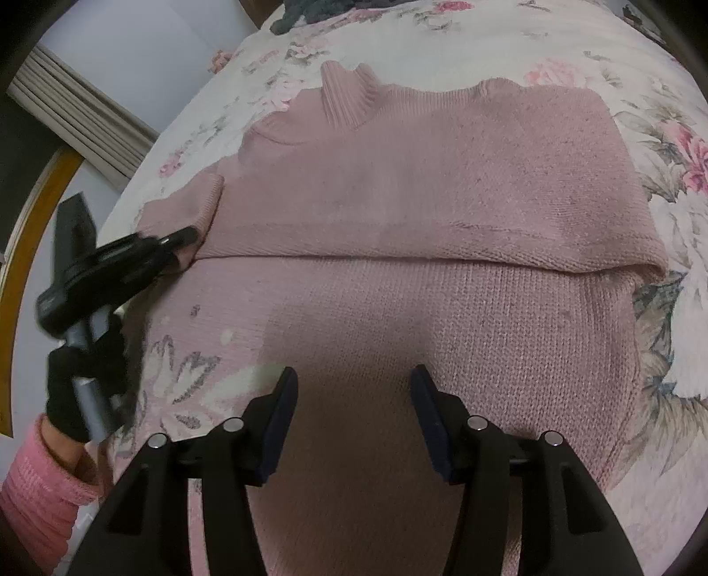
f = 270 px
- pixel (366, 99) depth from viewpoint: 227 mm
- pixel (379, 452) camera distance: 104 mm
- direct distance pixel (530, 165)–pixel (282, 429): 182 mm
- depth gap pixel (276, 195) vs pixel (282, 429): 129 mm
